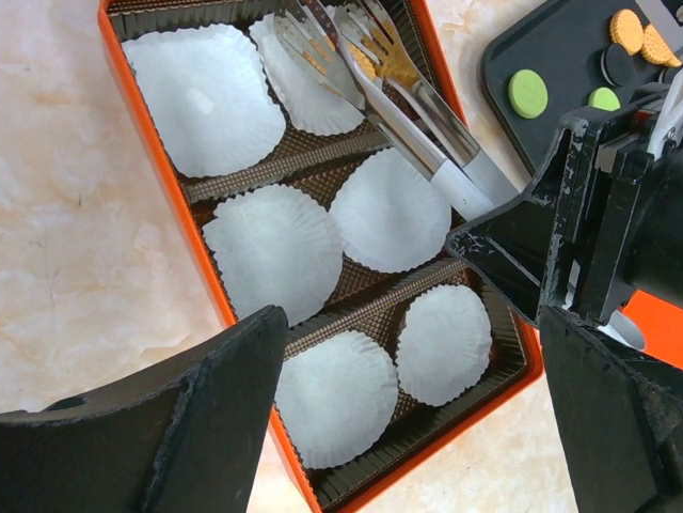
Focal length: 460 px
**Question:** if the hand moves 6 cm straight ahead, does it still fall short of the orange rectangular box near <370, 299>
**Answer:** yes

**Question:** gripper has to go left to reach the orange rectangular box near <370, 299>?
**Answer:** yes

